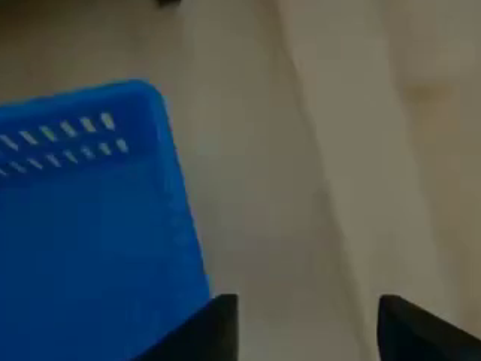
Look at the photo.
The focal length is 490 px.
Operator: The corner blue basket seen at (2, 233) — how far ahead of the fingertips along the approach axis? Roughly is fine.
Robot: 10 centimetres.
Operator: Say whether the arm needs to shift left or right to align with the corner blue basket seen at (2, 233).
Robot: Left, no doubt.
